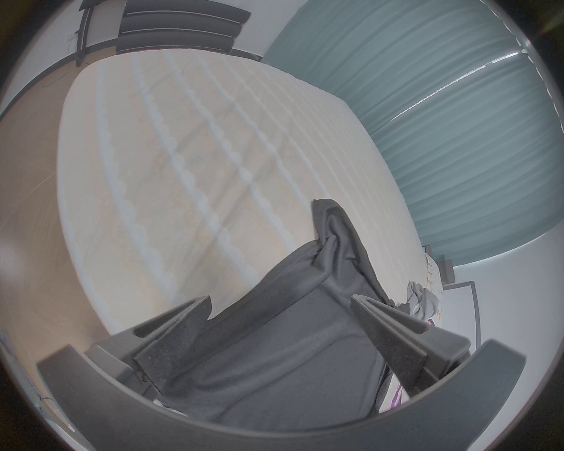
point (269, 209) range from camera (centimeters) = 21.5
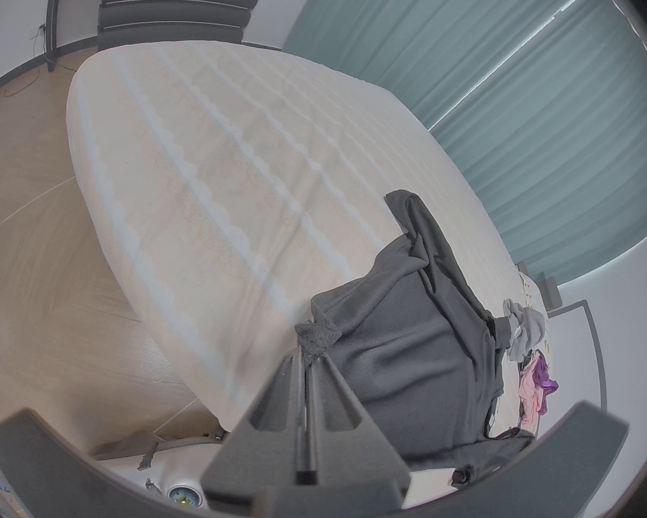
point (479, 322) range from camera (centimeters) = 35.2
